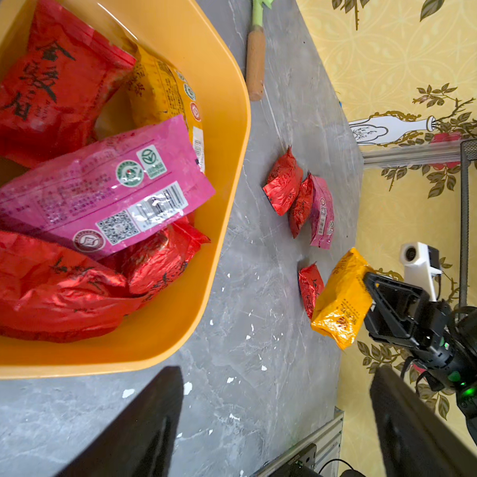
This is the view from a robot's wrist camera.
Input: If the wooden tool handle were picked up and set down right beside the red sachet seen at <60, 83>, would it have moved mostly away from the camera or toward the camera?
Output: Toward the camera
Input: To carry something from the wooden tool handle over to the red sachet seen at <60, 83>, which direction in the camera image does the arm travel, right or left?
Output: Left
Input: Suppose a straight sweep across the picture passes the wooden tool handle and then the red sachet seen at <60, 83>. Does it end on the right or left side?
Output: Left
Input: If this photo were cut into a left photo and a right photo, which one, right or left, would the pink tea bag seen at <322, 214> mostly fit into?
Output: Right
